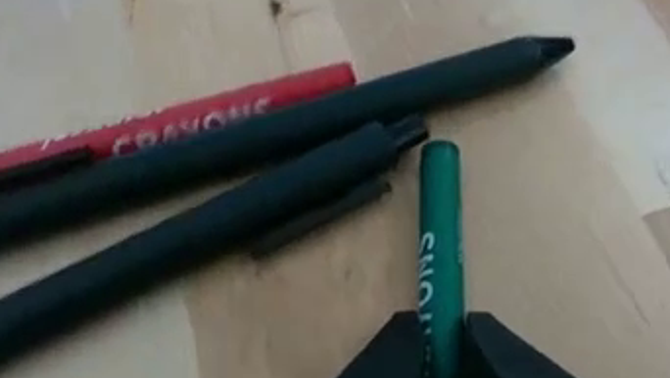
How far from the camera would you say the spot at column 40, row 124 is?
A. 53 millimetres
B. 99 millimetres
B
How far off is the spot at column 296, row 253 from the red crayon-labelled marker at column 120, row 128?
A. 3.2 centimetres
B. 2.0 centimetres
A
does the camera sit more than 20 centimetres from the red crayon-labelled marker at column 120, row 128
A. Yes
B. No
B
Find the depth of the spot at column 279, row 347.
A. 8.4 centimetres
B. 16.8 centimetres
A
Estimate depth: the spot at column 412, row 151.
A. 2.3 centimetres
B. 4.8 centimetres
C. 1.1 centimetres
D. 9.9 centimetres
D
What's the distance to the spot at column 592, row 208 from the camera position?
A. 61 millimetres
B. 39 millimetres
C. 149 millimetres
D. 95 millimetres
D
